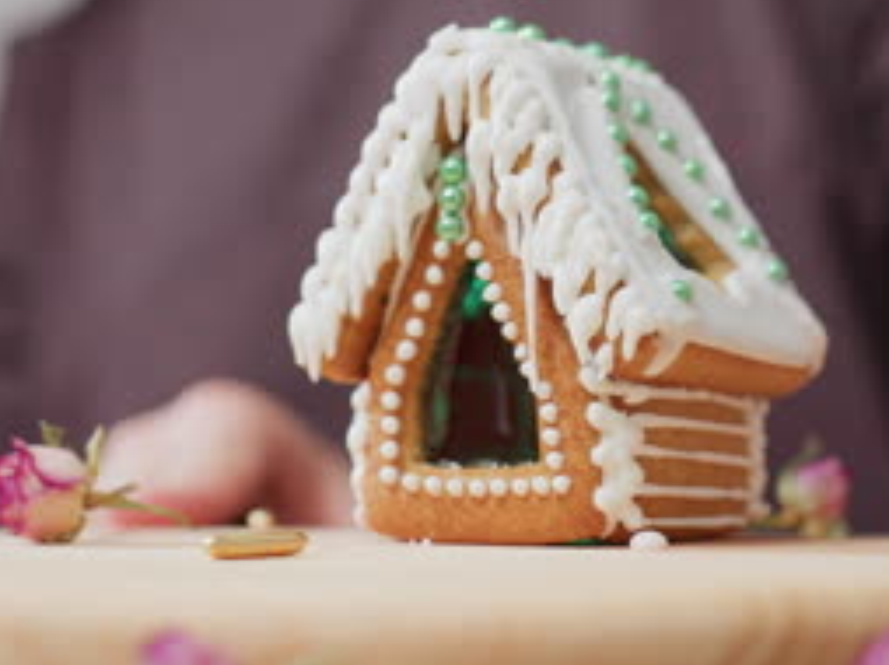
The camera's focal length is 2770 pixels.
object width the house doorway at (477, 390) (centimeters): 2.2
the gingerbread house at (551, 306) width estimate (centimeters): 9.6
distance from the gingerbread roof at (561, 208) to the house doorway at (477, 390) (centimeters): 5.7
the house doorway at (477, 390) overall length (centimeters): 4.1
